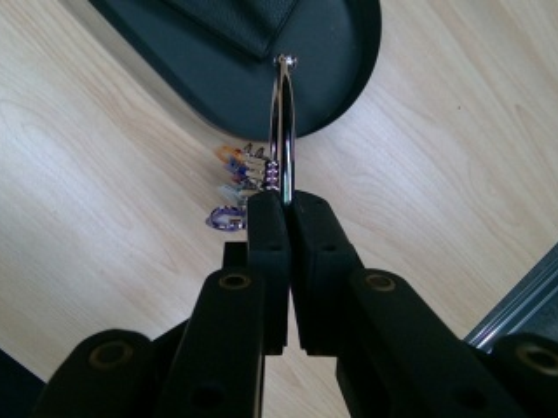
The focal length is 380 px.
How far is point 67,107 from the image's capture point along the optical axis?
0.258m

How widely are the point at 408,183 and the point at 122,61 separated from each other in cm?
24.0

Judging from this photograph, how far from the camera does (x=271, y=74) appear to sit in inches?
11.10

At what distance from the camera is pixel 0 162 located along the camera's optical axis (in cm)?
25.4

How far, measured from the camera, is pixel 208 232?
0.951ft

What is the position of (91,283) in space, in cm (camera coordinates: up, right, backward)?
(-5.6, -14.2, -27.7)

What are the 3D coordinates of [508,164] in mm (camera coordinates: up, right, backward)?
(38, 194, -334)

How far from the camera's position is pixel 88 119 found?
0.861 ft

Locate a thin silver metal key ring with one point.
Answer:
[283,131]

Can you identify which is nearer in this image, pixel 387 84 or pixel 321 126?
pixel 321 126

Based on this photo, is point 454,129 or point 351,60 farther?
point 454,129

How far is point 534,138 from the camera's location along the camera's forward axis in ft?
1.102

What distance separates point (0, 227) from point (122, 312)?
10.8cm

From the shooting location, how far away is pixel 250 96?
0.923 feet

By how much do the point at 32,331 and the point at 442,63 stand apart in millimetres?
381

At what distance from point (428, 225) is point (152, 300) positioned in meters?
0.233

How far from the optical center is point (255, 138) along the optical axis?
284 millimetres

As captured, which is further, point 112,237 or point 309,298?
point 112,237
